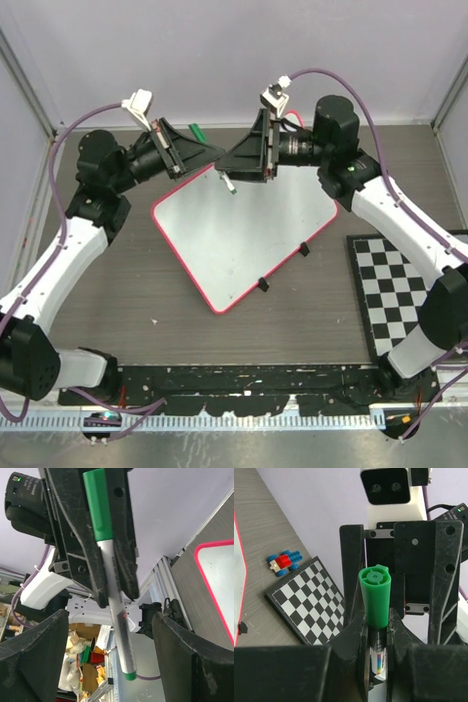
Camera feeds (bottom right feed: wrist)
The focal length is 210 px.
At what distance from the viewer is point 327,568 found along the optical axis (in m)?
0.86

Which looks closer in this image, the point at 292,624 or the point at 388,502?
the point at 388,502

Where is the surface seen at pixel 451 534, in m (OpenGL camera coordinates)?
(0.083, 0.042, -0.165)

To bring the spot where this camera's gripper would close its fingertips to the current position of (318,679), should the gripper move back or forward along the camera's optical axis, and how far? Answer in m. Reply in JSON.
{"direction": "back", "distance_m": 0.111}

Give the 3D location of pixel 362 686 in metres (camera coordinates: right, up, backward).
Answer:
(0.005, -0.043, -0.089)

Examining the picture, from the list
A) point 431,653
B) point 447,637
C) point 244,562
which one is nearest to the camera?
point 431,653

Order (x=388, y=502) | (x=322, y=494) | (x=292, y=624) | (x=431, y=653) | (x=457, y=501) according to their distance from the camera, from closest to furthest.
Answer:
(x=431, y=653) → (x=388, y=502) → (x=292, y=624) → (x=457, y=501) → (x=322, y=494)

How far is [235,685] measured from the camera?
0.03 m

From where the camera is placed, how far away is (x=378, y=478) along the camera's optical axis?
0.585 feet

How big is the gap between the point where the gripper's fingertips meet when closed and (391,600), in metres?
0.07

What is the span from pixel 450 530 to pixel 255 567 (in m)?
0.54

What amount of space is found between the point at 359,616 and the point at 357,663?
48mm

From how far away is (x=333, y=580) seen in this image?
0.87 m

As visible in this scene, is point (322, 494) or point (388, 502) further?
point (322, 494)

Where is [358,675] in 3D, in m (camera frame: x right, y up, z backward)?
(0.003, -0.034, -0.079)

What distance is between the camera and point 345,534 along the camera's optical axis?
0.20 m

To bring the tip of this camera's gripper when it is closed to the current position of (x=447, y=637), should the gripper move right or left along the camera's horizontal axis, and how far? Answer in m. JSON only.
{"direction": "right", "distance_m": 0.066}

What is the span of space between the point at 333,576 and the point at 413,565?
0.68 metres

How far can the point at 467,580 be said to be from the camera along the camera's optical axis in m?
0.72

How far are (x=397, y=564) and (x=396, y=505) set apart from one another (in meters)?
0.06

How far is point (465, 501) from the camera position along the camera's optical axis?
63.4 cm

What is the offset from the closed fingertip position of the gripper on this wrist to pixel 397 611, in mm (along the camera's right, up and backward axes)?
(29, -8, -61)

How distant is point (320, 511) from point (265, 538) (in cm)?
22.6

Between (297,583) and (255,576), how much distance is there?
0.13m

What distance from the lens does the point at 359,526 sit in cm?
19.1

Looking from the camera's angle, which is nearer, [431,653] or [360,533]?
[431,653]

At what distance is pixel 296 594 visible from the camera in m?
0.64
